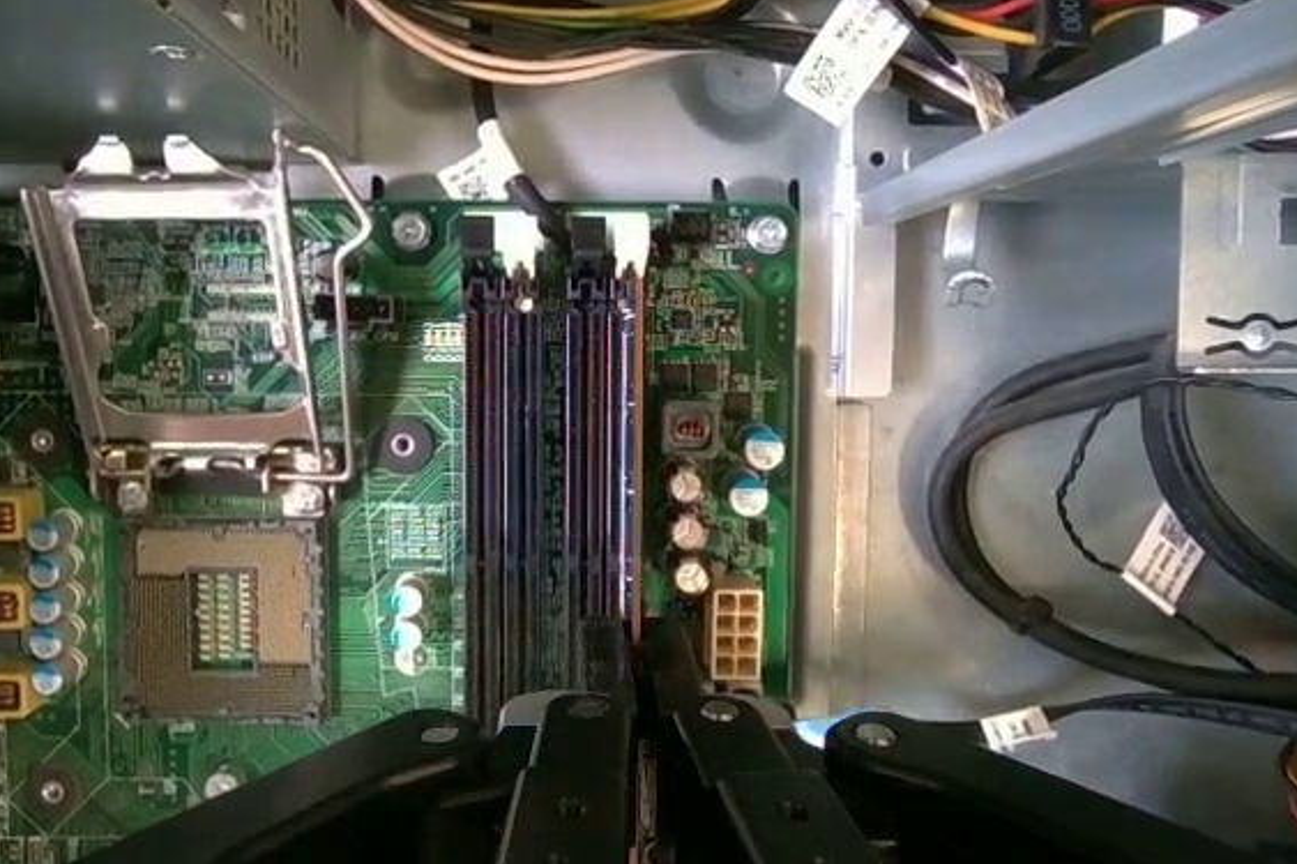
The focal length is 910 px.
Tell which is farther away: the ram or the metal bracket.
The ram.

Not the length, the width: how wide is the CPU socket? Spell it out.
Four centimetres.

